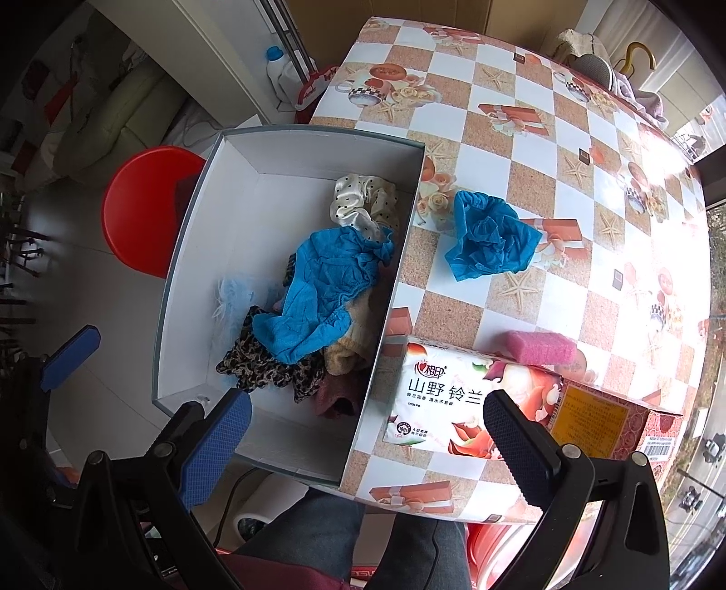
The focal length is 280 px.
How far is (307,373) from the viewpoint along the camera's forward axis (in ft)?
0.806

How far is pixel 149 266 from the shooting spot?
0.529 metres

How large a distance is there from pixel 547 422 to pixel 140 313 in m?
1.414

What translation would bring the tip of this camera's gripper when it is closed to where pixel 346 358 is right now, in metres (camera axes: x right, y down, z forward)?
(-0.017, 0.003, 0.095)

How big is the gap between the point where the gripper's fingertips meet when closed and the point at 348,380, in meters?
0.107

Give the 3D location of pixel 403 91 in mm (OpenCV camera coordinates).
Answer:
(51, -296, 292)

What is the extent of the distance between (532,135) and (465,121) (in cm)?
9.4

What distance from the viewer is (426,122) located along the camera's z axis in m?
0.288

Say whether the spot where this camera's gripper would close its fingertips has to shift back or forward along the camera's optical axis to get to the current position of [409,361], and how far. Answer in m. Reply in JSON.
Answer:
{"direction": "forward", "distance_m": 0.093}

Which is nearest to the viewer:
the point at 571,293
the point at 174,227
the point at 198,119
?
the point at 571,293

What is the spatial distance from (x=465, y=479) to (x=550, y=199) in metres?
0.349

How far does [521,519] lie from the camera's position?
9.83 inches

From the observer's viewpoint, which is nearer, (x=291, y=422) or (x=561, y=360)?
(x=561, y=360)

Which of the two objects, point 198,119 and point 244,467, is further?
point 198,119

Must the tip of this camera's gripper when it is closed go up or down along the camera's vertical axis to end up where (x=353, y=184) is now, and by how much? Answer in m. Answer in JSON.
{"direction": "up", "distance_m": 0.150}

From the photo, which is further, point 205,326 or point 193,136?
point 193,136

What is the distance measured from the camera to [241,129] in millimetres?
214

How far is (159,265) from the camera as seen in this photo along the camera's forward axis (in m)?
0.560

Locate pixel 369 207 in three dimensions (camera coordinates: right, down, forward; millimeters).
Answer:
(3, -104, 268)

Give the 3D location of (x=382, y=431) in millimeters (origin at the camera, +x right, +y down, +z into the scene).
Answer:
(18, 132, 284)

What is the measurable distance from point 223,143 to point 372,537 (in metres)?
1.027

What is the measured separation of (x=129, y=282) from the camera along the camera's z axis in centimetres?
98.5

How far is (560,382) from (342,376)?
199 millimetres

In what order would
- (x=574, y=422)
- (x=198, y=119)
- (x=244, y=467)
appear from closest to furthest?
(x=574, y=422) < (x=244, y=467) < (x=198, y=119)

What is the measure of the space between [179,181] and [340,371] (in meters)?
0.636

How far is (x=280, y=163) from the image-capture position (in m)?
0.276

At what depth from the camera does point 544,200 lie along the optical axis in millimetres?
269
